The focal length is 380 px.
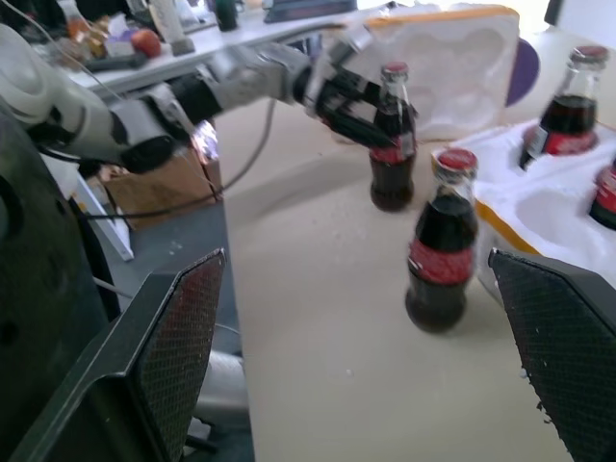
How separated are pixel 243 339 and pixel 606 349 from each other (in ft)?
1.160

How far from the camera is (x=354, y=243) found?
0.457m

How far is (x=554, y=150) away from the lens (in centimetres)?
37.9

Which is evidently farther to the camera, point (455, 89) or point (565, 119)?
point (455, 89)

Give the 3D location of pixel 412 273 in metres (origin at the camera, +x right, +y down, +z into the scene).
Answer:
(0.092, 0.036, 0.320)

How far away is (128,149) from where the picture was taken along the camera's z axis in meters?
0.423

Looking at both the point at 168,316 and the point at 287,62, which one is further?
the point at 287,62

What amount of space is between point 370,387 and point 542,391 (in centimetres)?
26.9

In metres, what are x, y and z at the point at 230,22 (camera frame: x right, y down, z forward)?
(-0.245, -0.705, 1.274)

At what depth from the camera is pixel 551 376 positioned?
0.078m

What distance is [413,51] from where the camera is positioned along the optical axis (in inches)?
19.64

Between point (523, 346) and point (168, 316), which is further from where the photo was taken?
point (523, 346)

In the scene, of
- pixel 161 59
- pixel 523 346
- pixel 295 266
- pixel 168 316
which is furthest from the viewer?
pixel 161 59

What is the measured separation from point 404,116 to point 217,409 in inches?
17.24

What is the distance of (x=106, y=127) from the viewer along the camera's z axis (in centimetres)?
40.0

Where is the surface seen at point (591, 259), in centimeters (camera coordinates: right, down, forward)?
(24.1, 2.4, 31.3)

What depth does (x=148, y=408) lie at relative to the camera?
0.061 meters

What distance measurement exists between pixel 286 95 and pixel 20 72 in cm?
27.4

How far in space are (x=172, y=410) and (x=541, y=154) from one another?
429mm

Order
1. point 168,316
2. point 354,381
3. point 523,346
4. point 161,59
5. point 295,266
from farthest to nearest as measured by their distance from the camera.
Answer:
1. point 161,59
2. point 295,266
3. point 354,381
4. point 523,346
5. point 168,316

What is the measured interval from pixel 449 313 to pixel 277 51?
1.167 feet

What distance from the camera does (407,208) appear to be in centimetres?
48.6

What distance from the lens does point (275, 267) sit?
0.448 meters
